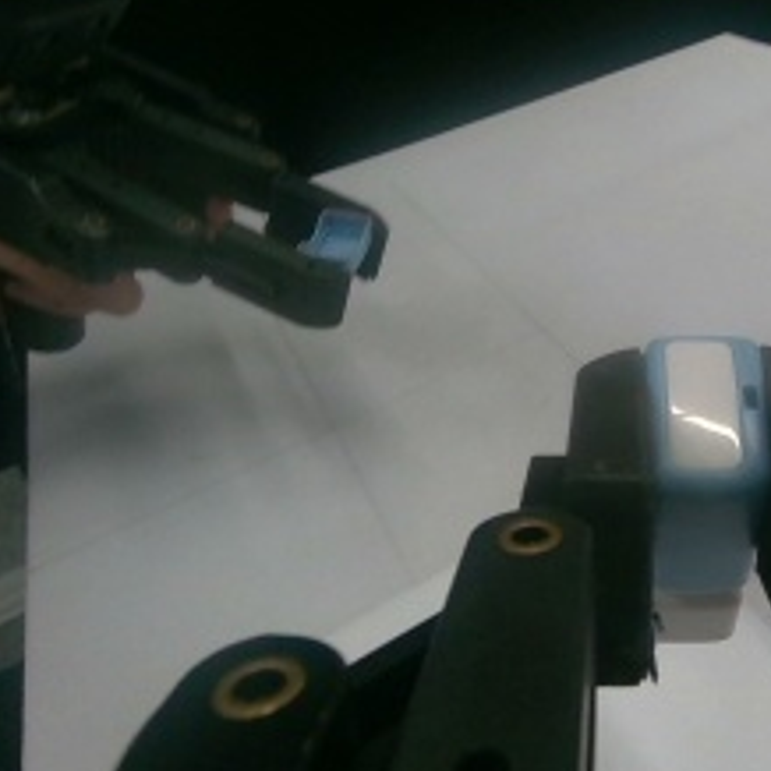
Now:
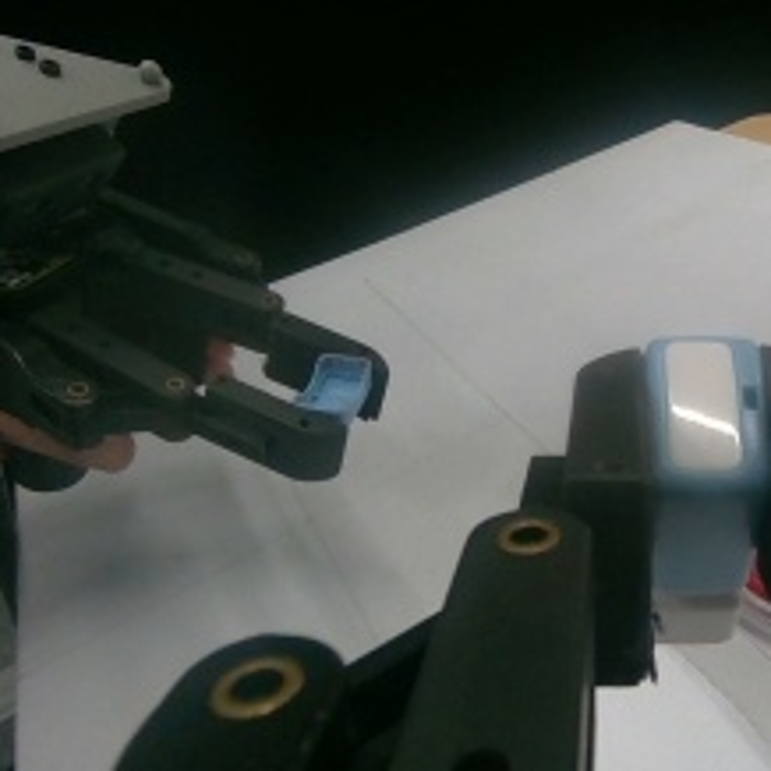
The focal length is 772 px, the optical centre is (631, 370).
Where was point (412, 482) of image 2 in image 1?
[441, 393]
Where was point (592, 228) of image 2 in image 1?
[635, 139]
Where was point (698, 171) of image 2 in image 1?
[750, 86]
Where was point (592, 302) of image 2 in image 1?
[635, 216]
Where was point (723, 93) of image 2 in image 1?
out of view
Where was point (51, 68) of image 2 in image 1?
out of view
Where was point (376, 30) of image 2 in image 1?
out of view
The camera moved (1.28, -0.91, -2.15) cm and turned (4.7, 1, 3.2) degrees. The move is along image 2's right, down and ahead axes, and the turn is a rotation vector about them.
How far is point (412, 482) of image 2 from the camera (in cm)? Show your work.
In image 1: (441, 393)
Lens distortion: small
Corrected for the turn = (441, 393) rotated by (-4.7, -1, -3.2) degrees = (429, 468)
Parallax in x = 429 - 412 = 17 px
Pixels from centre = 429 - 631 = -202 px
Depth = (focal length * move right - pixels from centre * move ahead) / parallax = (772 * 1.28 - (-202) * (-2.15)) / 17 = (988.16 - 434.3) / 17 = 553.86 / 17 = 32.6 cm
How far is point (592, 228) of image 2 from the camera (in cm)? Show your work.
In image 1: (635, 139)
Lens distortion: small
Corrected for the turn = (635, 139) rotated by (-4.7, -1, -3.2) degrees = (611, 207)
Parallax in y = 207 - 228 = -21 px
Pixels from centre = 207 - 370 = -163 px
Depth = (focal length * move down - pixels from centre * move ahead) / parallax = (772 * (-0.91) - (-163) * (-2.15)) / (-21) = (-702.52 - 350.45) / (-21) = -1052.97 / (-21) = 50.1 cm
